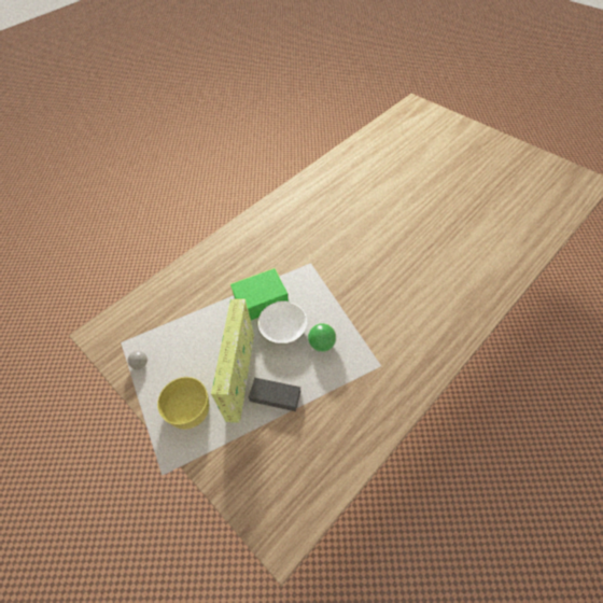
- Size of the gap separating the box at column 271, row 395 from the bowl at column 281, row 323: 3.4 inches
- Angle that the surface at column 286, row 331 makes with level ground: 0°
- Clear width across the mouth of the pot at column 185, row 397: 3.9 inches
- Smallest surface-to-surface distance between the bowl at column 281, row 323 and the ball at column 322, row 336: 0.4 inches
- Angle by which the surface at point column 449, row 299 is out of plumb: 90°
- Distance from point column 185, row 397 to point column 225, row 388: 7.2 inches
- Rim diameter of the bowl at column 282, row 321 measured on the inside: 4.3 inches
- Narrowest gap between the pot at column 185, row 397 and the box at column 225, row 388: 1.3 inches
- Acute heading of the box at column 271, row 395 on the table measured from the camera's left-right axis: 14°
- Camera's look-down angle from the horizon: 55°
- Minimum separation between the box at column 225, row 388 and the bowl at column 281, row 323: 0.6 inches
